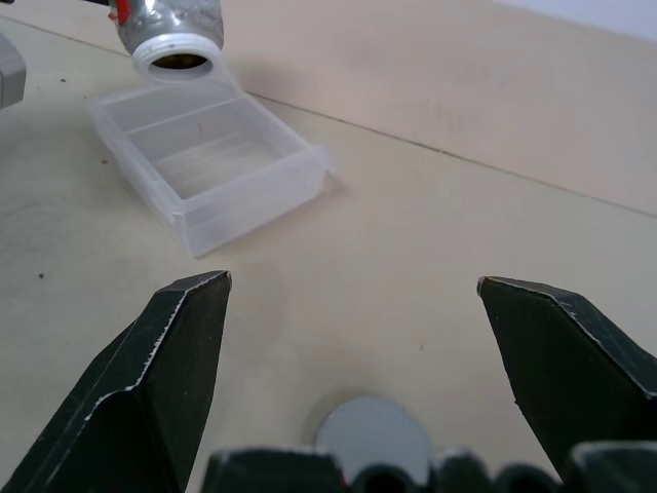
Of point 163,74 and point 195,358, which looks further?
point 163,74

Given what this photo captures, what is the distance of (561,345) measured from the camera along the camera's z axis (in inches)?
2.79

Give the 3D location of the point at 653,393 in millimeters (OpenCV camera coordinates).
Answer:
(47, 21, 57)

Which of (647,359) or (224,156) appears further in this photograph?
(224,156)

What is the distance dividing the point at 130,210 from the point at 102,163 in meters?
0.048

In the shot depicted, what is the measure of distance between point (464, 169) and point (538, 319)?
24.7 cm

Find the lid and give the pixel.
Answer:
(372, 441)

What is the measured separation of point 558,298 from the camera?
2.91 inches

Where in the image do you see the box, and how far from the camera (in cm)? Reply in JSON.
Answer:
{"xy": [210, 165], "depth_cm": 26.5}

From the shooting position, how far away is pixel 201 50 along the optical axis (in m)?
0.216

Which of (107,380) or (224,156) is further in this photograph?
(224,156)

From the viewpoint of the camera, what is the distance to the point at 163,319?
2.70 inches

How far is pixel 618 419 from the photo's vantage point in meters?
0.060

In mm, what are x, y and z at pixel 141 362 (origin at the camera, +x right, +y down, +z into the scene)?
(-27, 17, 61)

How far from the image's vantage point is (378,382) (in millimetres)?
178

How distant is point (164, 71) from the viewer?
22.8cm

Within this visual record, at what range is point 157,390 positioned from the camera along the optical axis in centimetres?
6.1

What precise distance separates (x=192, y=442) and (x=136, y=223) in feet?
0.600

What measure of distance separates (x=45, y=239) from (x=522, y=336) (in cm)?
23.0
